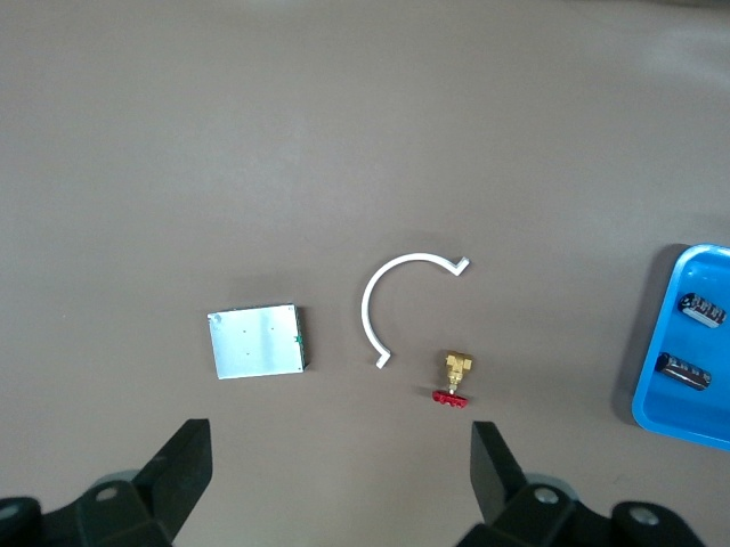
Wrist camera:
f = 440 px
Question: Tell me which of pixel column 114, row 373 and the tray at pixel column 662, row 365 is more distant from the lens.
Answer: That's pixel column 114, row 373.

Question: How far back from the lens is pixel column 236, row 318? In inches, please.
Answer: Depth: 25.1 inches.

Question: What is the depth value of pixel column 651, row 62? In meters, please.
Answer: Approximately 0.584 meters.

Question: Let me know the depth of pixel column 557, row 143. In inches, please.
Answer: I'd estimate 23.8 inches.

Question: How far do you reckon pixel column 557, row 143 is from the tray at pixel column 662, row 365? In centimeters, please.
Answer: The distance is about 33.6 centimeters.

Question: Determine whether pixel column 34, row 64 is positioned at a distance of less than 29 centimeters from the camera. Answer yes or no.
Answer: no

